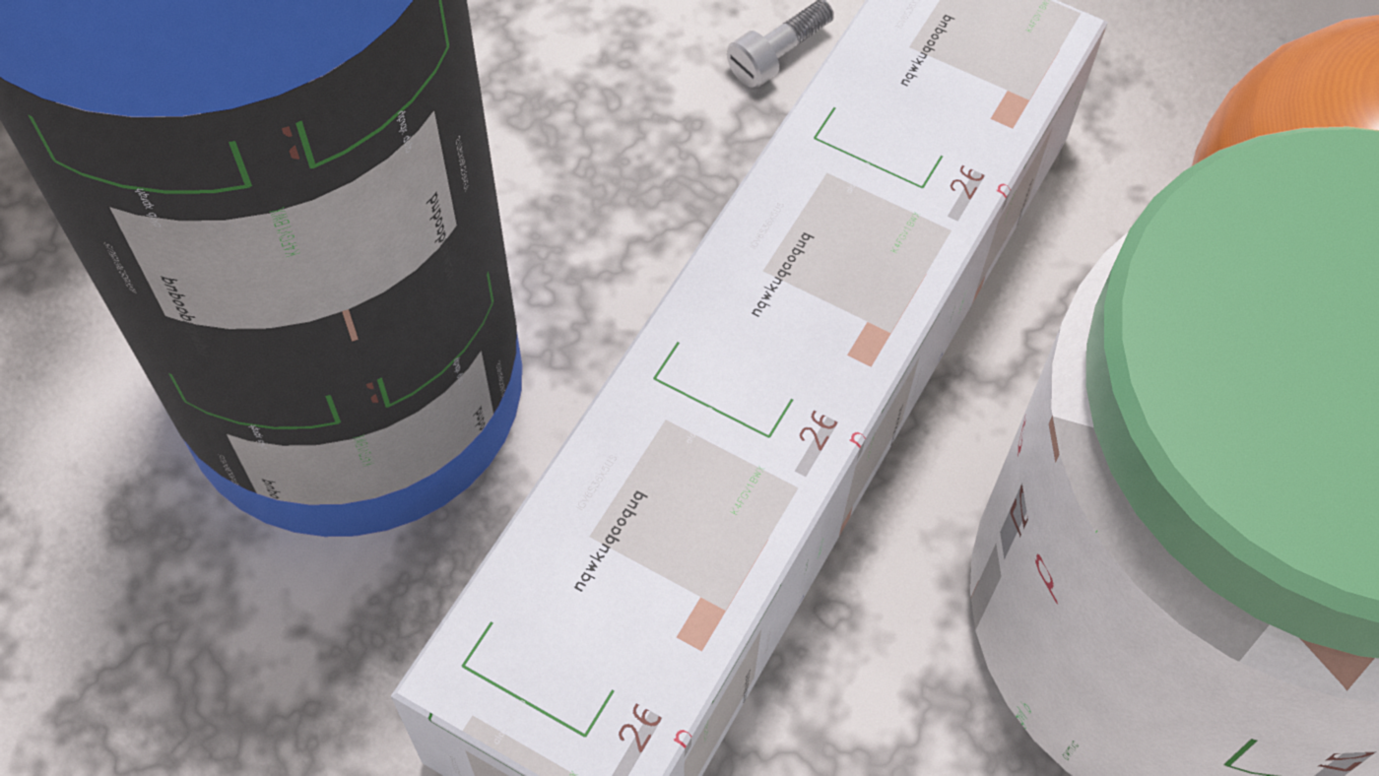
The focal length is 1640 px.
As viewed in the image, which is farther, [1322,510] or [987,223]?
[987,223]

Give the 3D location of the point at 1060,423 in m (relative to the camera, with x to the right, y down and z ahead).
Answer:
(0.053, 0.005, 0.237)

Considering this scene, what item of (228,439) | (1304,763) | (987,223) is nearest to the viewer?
(1304,763)

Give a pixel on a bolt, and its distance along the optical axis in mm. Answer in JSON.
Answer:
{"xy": [765, 50], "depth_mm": 357}

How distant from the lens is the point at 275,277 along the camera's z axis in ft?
0.76

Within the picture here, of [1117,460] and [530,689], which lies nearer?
[1117,460]

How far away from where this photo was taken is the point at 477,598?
0.869 ft

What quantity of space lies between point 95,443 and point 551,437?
8.9cm

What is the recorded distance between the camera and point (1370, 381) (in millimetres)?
219

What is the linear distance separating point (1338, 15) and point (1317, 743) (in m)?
0.21

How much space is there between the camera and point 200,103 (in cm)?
19.9

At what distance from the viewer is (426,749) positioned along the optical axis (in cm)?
27.9

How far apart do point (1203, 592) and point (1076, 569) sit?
23 millimetres

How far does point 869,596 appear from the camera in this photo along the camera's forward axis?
1.010 ft

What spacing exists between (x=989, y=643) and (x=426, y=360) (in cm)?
11.1

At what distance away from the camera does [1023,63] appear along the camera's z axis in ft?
1.05

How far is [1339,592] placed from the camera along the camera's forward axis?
204 mm

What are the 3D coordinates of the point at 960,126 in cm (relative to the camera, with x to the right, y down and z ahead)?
(5.2, -5.0, 31.2)
